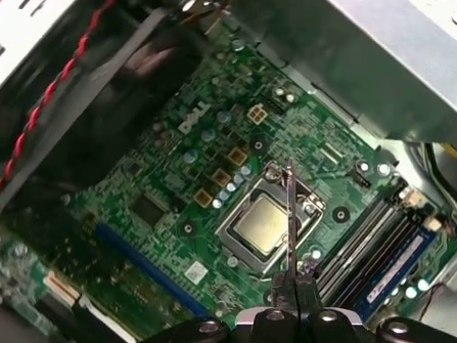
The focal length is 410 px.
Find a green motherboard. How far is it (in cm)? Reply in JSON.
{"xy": [191, 198], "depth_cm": 28.0}
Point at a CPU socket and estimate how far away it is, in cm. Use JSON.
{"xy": [253, 231], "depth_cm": 27.4}
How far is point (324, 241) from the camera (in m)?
0.281
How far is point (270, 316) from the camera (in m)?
0.108
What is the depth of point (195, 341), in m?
0.096
